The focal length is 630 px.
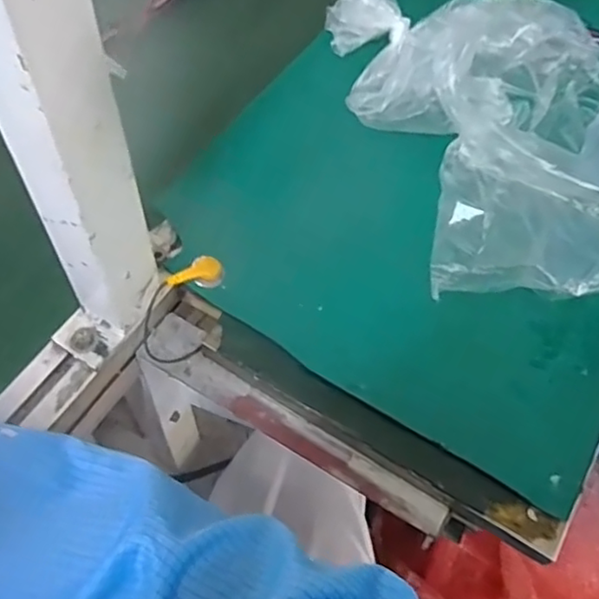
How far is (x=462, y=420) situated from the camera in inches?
16.59

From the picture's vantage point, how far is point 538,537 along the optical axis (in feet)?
1.252

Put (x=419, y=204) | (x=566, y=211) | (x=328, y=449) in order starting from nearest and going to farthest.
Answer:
(x=328, y=449) → (x=566, y=211) → (x=419, y=204)

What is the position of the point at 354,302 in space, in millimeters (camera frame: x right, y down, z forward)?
(40, 3, 466)

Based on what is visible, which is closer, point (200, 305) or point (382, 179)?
point (200, 305)

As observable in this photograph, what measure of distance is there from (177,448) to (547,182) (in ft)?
1.455

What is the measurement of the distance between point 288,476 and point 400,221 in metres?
0.290

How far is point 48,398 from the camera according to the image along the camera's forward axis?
40.3 centimetres

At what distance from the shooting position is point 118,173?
331 millimetres

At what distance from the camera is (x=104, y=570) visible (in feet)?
0.935

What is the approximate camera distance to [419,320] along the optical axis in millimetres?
463

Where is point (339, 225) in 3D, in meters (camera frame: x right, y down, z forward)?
(0.031, -0.057, 0.495)

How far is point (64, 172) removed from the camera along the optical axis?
0.964 ft

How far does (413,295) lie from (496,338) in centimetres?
6.5

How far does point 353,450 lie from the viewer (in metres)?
0.421

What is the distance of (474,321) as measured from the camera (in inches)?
18.17

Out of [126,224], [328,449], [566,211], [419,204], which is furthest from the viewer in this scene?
[419,204]

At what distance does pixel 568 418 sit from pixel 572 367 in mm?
37

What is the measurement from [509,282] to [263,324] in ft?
0.560

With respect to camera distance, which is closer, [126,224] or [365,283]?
[126,224]

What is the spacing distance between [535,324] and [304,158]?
219mm

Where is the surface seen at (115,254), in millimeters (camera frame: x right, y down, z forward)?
(-107, -26, 366)

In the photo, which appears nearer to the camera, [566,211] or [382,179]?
[566,211]
